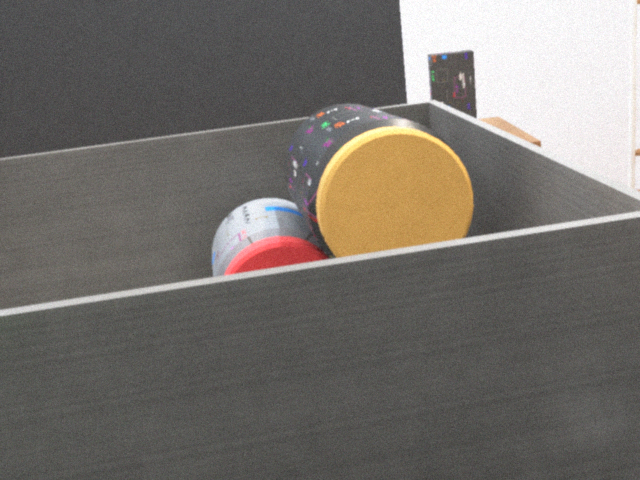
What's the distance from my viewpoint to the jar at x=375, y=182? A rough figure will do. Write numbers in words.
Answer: fifteen inches
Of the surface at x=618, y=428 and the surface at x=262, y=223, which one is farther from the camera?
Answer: the surface at x=262, y=223
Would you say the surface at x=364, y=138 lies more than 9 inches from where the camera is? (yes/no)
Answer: yes
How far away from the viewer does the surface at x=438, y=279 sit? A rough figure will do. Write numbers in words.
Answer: eleven inches
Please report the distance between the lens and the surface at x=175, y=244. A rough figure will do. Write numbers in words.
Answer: twenty-two inches
